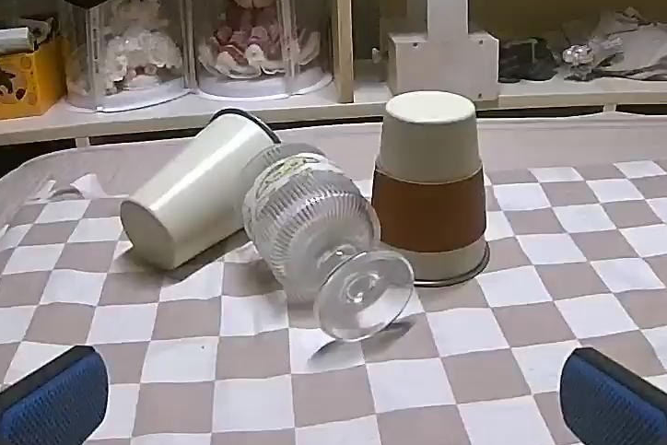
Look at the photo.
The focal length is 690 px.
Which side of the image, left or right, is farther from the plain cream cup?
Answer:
Right.
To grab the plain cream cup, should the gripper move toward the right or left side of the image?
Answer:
Left.
